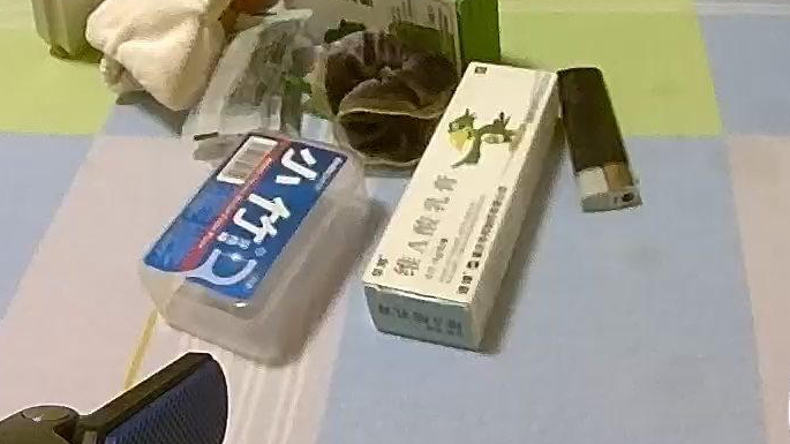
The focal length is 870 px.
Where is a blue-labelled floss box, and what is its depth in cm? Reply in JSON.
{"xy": [257, 245], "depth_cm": 29.2}
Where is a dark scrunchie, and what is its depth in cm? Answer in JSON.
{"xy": [386, 96], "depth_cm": 34.1}
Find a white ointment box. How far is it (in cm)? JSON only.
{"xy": [473, 208], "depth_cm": 30.9}
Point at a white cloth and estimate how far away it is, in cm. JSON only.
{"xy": [167, 25], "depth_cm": 37.7}
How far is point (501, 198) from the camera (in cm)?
31.3
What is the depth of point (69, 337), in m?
0.300
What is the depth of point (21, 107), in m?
0.407
